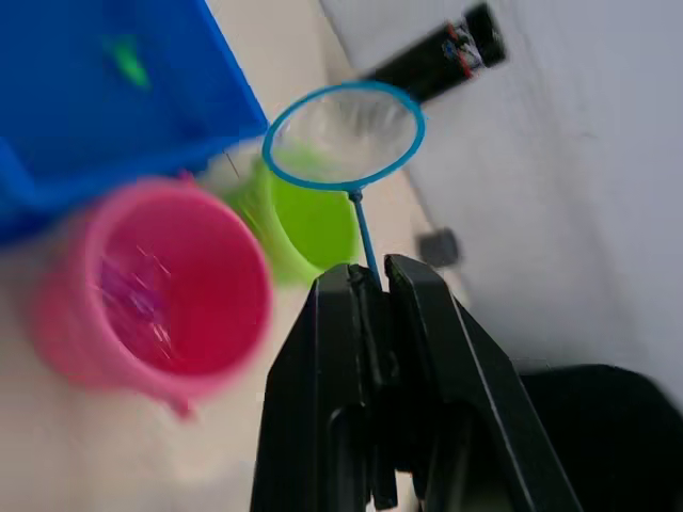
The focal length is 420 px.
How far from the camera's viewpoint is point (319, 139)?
20.6 centimetres

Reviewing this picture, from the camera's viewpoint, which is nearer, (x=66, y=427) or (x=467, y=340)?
(x=467, y=340)

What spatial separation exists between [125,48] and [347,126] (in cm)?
23.1

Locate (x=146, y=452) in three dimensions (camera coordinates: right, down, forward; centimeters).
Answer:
(-12.2, 12.5, 25.8)

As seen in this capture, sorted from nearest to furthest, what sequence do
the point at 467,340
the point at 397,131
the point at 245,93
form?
1. the point at 467,340
2. the point at 397,131
3. the point at 245,93

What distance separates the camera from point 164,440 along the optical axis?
10.50 inches

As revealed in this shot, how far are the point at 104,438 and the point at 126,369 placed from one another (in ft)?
0.271

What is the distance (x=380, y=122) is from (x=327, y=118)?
2.7 cm

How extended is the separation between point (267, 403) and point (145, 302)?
0.221 m

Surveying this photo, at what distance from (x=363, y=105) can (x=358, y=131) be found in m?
0.017

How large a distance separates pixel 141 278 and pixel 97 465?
10.9 centimetres

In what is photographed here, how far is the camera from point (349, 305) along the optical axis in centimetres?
7.1

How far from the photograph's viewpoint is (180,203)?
230 mm

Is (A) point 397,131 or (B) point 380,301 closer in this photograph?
(B) point 380,301

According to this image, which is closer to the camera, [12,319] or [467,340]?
[467,340]

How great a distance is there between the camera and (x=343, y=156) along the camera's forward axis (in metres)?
0.200

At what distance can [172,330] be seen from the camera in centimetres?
26.2

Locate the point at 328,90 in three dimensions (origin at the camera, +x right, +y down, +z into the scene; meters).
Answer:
(-0.007, -0.087, 0.224)

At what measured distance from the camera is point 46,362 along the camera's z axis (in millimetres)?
227

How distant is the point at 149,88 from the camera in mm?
329

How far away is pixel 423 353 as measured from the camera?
2.41 inches

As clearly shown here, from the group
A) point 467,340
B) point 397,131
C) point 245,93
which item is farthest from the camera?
point 245,93

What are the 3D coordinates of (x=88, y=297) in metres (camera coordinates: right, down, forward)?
(-0.111, 0.019, 0.181)
